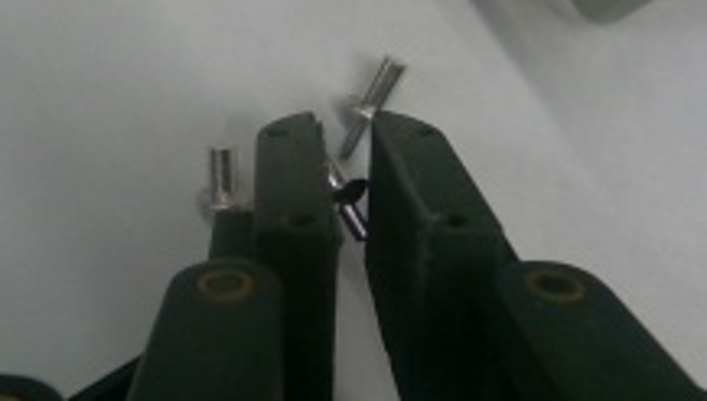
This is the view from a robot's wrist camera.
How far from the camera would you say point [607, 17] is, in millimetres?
About 119 mm.
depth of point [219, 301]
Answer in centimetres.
That's 7.0 cm.
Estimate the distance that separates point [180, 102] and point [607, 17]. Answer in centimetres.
It comes to 7.4 cm.
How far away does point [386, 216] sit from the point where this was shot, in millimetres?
Close to 93 mm.
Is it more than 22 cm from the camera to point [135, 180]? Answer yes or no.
no
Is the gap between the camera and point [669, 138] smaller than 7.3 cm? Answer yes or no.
no
